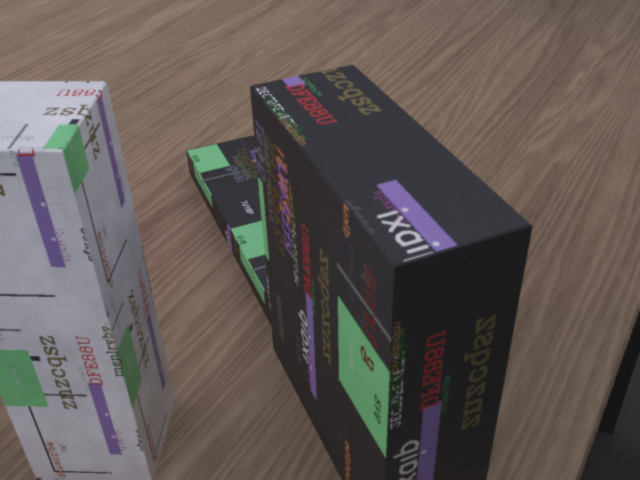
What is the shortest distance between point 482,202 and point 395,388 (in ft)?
0.28

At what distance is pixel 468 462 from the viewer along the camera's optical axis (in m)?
0.38

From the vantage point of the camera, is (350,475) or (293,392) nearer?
(350,475)

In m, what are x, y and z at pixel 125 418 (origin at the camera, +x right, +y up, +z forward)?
(-0.103, -0.094, 0.397)

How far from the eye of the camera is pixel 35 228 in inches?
12.67

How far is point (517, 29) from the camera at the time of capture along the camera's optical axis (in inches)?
37.47

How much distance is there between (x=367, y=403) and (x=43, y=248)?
0.16m

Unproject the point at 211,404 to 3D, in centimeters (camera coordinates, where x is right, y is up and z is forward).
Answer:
(-6.9, -10.5, 47.9)

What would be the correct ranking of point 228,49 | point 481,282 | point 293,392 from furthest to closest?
point 228,49
point 293,392
point 481,282

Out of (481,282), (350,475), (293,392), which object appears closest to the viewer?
(481,282)

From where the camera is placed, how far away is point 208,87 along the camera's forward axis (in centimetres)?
84.2

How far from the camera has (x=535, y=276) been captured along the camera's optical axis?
1.870 ft

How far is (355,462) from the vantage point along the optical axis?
0.39m

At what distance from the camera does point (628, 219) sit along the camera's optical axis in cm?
62.5

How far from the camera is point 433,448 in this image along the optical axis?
1.163 feet

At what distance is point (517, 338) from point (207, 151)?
0.32m

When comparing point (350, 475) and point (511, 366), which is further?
point (511, 366)

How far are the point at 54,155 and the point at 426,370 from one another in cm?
17.6

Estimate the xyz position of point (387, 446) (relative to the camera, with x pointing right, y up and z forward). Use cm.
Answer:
(3.0, -9.3, 33.8)

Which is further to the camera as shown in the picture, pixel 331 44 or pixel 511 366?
pixel 331 44

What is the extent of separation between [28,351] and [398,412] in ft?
0.60

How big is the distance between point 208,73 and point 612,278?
51.5cm

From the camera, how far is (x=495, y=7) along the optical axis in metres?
1.01
